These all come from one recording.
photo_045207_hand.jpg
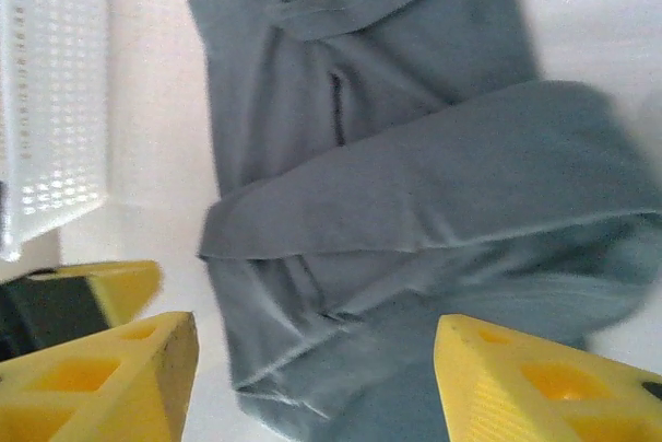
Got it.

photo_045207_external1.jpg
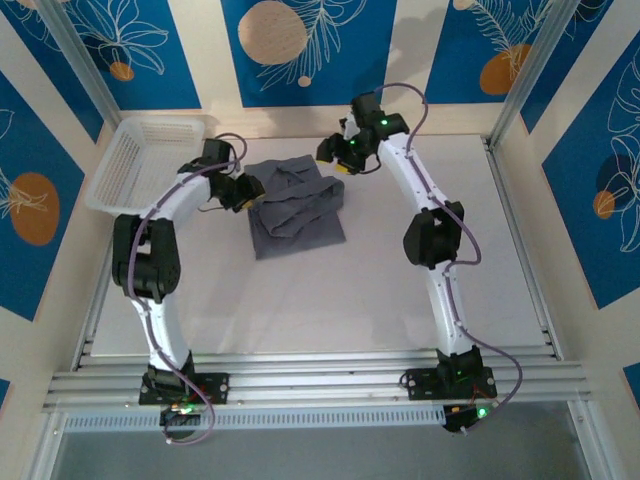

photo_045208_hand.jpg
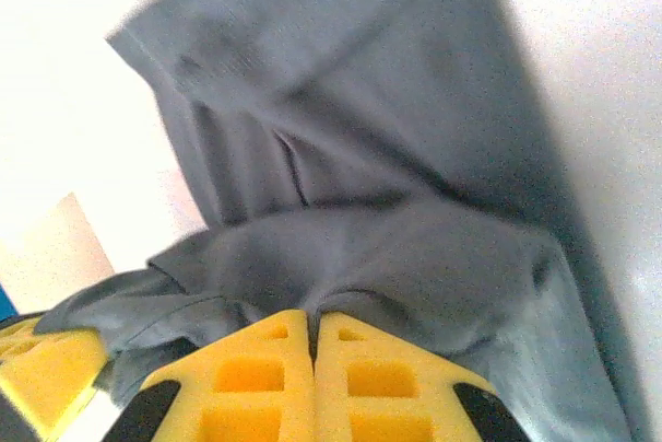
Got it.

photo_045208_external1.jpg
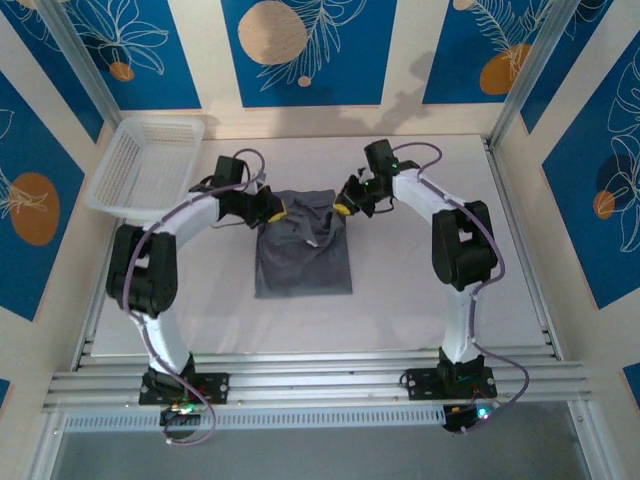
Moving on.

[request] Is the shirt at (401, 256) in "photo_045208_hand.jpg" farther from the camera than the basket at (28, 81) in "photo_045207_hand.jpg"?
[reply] No.
